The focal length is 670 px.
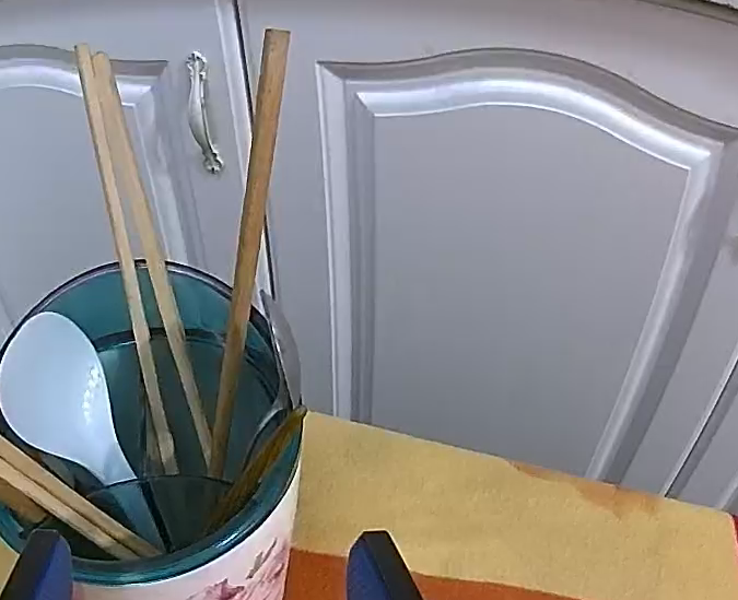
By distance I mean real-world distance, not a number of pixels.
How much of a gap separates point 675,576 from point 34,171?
63.8 centimetres

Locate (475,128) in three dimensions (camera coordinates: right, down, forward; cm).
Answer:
(8.2, -12.6, 48.7)

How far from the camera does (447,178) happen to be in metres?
0.519

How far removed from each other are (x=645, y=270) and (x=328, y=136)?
0.901 feet

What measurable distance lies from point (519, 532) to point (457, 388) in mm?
333

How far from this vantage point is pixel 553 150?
48.0 centimetres

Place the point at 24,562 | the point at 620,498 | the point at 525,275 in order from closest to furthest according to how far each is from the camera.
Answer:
the point at 24,562 < the point at 620,498 < the point at 525,275

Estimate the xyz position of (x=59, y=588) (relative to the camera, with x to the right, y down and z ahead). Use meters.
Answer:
(-0.051, 0.049, 0.097)

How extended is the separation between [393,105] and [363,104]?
0.023m

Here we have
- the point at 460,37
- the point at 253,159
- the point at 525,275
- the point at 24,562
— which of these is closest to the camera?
the point at 24,562

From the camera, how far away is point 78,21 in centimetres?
48.8

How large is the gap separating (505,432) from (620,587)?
379mm

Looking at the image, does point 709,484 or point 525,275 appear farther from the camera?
point 709,484

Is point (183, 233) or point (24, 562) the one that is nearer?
point (24, 562)

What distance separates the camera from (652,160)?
18.21 inches

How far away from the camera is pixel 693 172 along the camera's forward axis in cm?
45.8

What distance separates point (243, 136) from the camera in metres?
0.536

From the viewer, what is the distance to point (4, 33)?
0.505 metres

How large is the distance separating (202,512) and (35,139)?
0.491 m

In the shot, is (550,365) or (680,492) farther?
(680,492)

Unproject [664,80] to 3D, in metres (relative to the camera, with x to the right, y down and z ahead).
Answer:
(0.212, -0.153, 0.422)

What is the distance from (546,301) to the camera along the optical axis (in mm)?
564

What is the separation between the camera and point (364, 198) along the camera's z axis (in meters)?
0.549
